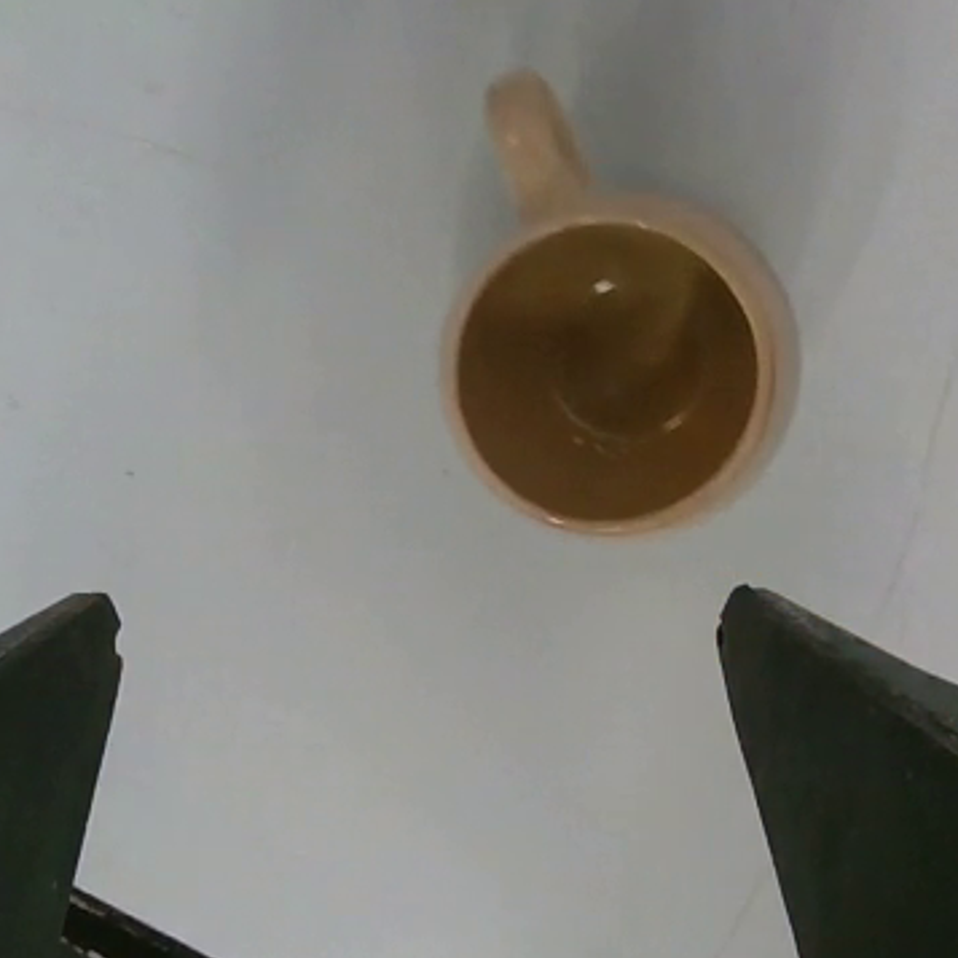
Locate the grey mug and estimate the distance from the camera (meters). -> This image doesn't seem to have a grey mug in it.
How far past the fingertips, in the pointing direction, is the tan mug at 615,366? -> Close to 0.173 m.
